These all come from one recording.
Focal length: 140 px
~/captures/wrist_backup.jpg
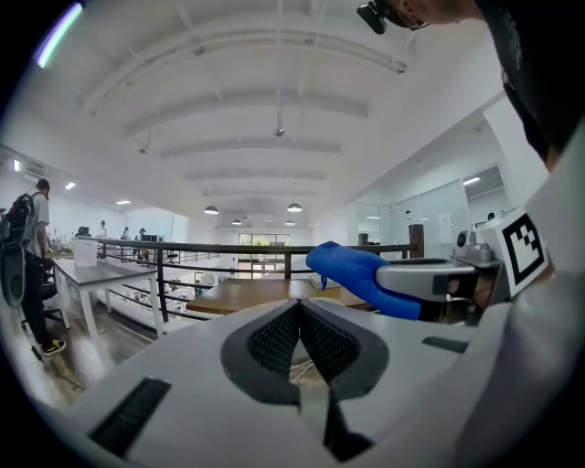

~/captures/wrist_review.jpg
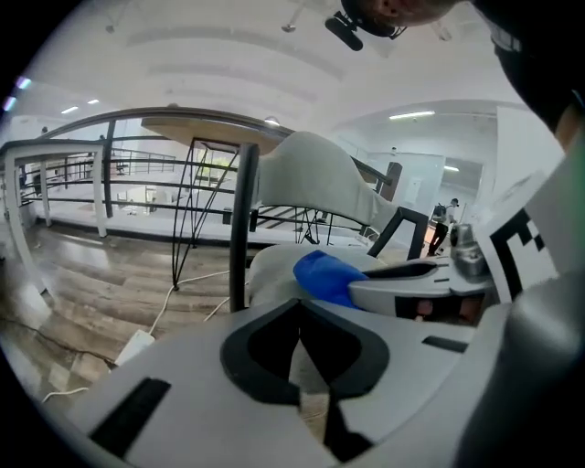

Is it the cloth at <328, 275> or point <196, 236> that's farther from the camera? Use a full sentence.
Of the cloth at <328, 275> and point <196, 236>, the more distant from the viewpoint is point <196, 236>.
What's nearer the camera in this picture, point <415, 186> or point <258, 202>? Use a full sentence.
Between point <415, 186> and point <258, 202>, the lens is nearest to point <258, 202>.
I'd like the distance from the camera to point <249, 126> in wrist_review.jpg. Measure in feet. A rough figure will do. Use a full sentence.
The distance between the lens and point <249, 126> in wrist_review.jpg is 3 feet.
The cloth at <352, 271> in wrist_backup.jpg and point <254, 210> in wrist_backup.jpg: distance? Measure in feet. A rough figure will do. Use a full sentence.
The Euclidean distance from the cloth at <352, 271> in wrist_backup.jpg to point <254, 210> in wrist_backup.jpg measures 21 feet.
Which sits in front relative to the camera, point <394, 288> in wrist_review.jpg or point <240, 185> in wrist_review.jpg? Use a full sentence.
Depth-wise, of point <394, 288> in wrist_review.jpg and point <240, 185> in wrist_review.jpg, the nearer is point <394, 288> in wrist_review.jpg.
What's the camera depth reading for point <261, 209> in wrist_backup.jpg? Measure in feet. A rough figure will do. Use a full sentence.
From where the picture was taken, point <261, 209> in wrist_backup.jpg is about 20 feet away.
